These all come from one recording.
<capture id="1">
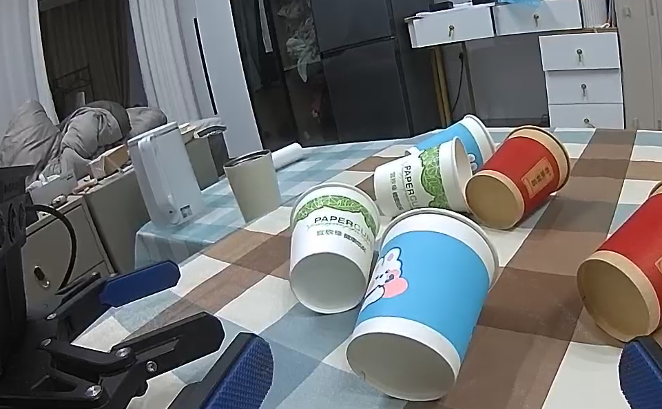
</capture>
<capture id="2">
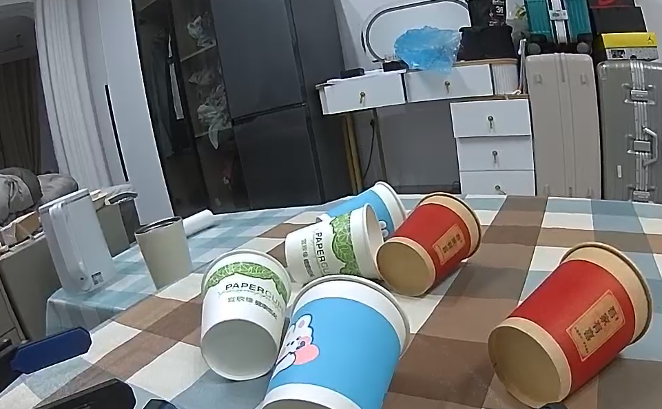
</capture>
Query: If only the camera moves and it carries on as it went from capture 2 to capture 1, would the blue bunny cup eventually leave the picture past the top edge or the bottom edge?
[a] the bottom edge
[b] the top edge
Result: b
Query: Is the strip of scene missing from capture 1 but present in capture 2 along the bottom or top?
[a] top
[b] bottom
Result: a
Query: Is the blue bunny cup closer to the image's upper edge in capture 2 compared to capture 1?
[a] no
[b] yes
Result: a
